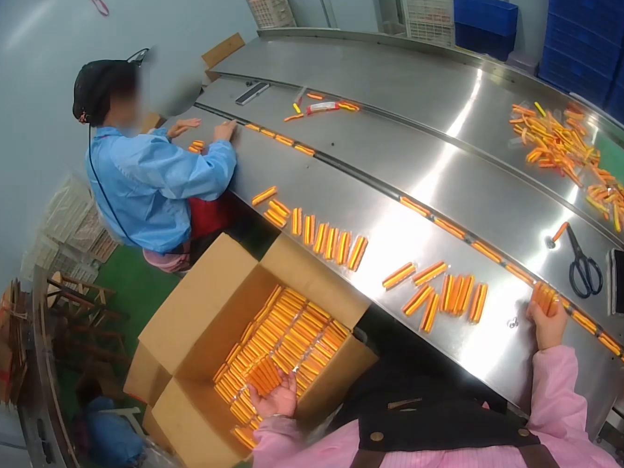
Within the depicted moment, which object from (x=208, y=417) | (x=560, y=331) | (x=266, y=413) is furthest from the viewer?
(x=208, y=417)

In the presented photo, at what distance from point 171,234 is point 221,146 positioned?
0.335m

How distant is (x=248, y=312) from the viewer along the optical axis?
0.845 m

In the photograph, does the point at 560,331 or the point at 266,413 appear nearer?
the point at 560,331

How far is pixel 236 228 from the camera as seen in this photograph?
110.6 cm

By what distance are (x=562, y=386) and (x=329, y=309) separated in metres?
0.533

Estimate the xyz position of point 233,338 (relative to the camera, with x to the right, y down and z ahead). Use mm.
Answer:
(-254, 325, 846)

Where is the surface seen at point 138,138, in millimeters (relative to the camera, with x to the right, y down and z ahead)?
(-495, -277, 670)

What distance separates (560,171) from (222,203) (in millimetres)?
1131

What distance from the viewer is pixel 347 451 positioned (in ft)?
0.808

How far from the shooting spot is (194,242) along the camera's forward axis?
1.024 meters

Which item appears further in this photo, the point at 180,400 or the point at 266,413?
the point at 180,400

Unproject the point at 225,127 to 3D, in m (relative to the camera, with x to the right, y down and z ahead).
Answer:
(-0.337, -0.409, 1.011)

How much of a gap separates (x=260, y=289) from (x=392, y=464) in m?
0.680

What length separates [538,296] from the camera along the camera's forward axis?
0.406 metres

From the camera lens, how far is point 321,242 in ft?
2.214

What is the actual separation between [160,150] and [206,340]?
553mm

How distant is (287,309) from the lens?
2.762 feet

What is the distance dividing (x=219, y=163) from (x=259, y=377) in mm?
591

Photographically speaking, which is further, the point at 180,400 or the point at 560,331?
the point at 180,400

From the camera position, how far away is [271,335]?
0.830 meters

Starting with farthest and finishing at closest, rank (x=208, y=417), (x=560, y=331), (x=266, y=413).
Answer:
(x=208, y=417) > (x=266, y=413) > (x=560, y=331)

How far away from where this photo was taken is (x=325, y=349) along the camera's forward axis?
74.2 centimetres
